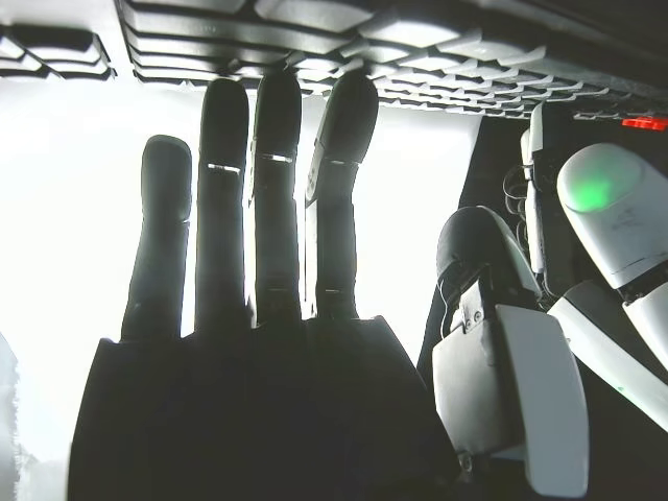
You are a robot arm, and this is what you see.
**Distance of point (42, 450) from camera < 900 millimetres?**
yes

**Depth to point (179, 100), please.**
284 millimetres

**Depth of point (44, 451) from the viewer?**
388 millimetres

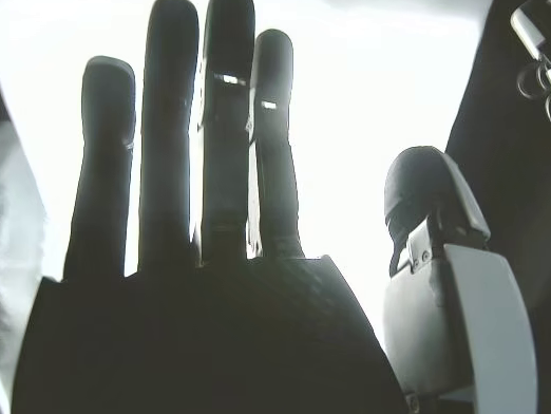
**Distance of point (80, 55) from camera < 200 millimetres?**
no

**Depth to point (139, 26), please.**
295 millimetres

**Depth of point (270, 15) from the viewer?**
329 millimetres

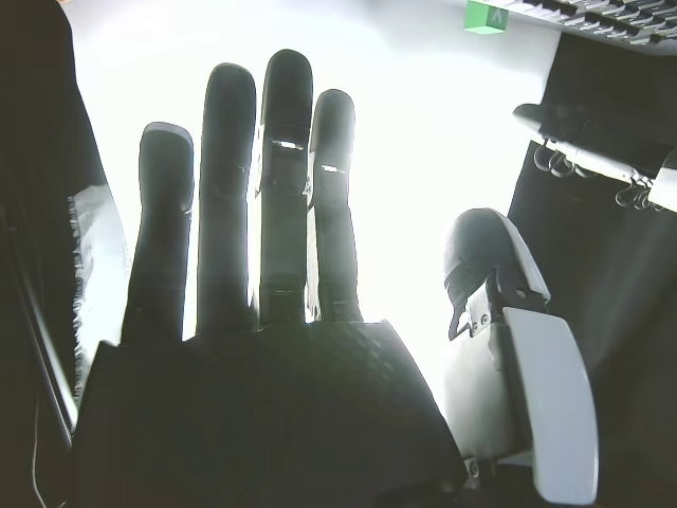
**Distance of point (211, 17) from camera < 700 millimetres?**
yes

**Depth to point (71, 401), please.**
407 millimetres

**Depth of point (91, 62) from the viewer?**
275 millimetres

